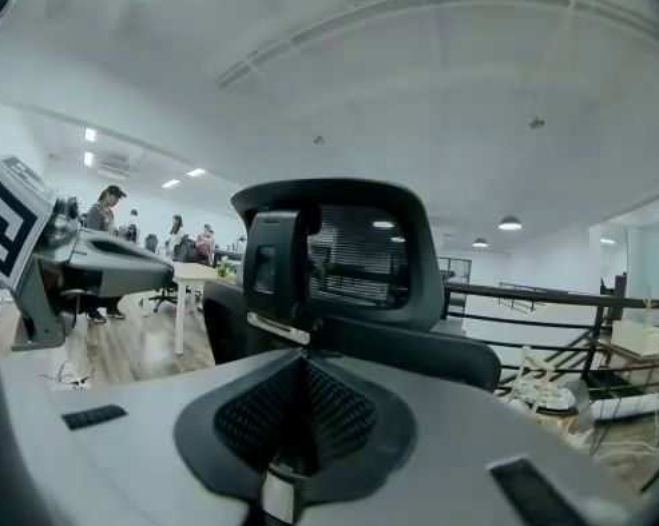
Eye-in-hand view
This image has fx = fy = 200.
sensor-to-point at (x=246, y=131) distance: 259 cm
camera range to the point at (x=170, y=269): 16 cm
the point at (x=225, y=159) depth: 259 cm
